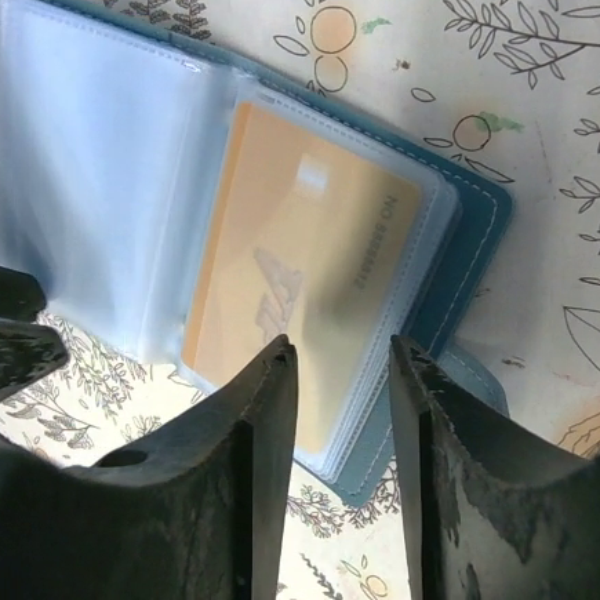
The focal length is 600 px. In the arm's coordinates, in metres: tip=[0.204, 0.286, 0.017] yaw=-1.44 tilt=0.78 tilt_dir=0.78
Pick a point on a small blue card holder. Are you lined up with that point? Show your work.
Small blue card holder: at (484, 200)
Where the gripper would land if lowered vertically: (354, 341)
Error right in the image ~ 0.031 m
Error up in the image ~ 0.038 m
Image right, in the arm's axes = (cos(yaw), sin(yaw)) = (cos(-1.44), sin(-1.44)) = (0.130, -0.991)
Image up, in the arm's axes = (-sin(yaw), cos(yaw)) = (0.991, 0.130)
Move = error right * image right + error up * image up = 0.031 * (0.130, -0.991) + 0.038 * (0.991, 0.130) = (0.042, -0.026) m
New position = tip + move = (0.204, 0.286) + (0.042, -0.026) = (0.246, 0.260) m
Length of the move = sqrt(0.042**2 + (-0.026)**2) = 0.049 m
Lined up (within 0.02 m)? 0.049 >= 0.02, so no
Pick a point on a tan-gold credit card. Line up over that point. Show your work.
Tan-gold credit card: at (313, 213)
Where the gripper would land if lowered vertically: (354, 341)
Error right in the image ~ -0.011 m
Error up in the image ~ 0.033 m
Image right, in the arm's axes = (cos(yaw), sin(yaw)) = (cos(-1.44), sin(-1.44)) = (0.130, -0.991)
Image up, in the arm's axes = (-sin(yaw), cos(yaw)) = (0.991, 0.130)
Move = error right * image right + error up * image up = -0.011 * (0.130, -0.991) + 0.033 * (0.991, 0.130) = (0.031, 0.015) m
New position = tip + move = (0.204, 0.286) + (0.031, 0.015) = (0.235, 0.301) m
Length of the move = sqrt(0.031**2 + 0.015**2) = 0.034 m
Lined up before moving (within 0.02 m)? 0.034 >= 0.02, so no
